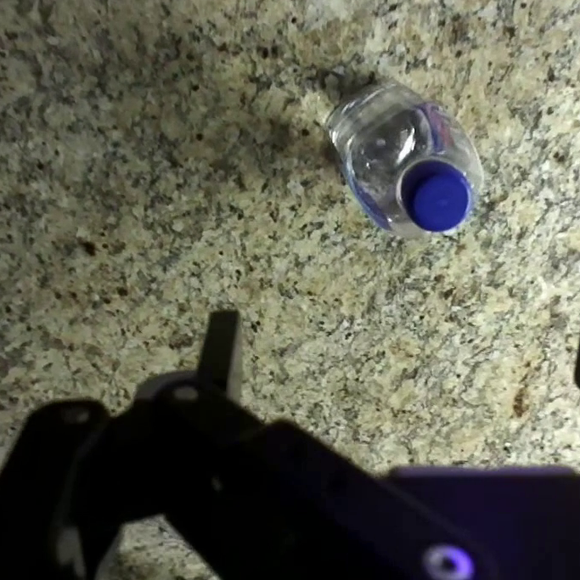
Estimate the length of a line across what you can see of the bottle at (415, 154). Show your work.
True span ≈ 6.6 cm
Edge pixels: (353, 192), (460, 128)
Span in pixels = √((460 - 353)² + (192 - 128)²) = 125 px
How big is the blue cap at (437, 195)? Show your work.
True span ≈ 3.1 cm
Edge pixels: (437, 161), (437, 231)
Span in pixels = 231 - 161 = 70 px
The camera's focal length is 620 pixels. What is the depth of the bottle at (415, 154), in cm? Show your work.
Depth = focal length × true span / span in pixels = 620 × 6.6 / 125 = 32.7 cm
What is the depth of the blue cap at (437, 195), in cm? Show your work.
Depth = focal length × true span / span in pixels = 620 × 3.1 / 70 = 27.5 cm
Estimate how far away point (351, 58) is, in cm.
42.4
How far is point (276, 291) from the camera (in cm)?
49.1
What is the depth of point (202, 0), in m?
0.406
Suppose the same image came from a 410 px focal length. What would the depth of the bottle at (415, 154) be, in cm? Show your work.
Depth = focal length × true span / span in pixels = 410 × 6.6 / 125 = 21.6 cm
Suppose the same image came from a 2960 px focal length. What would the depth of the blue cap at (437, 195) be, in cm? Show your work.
Depth = focal length × true span / span in pixels = 2960 × 3.1 / 70 = 131.1 cm
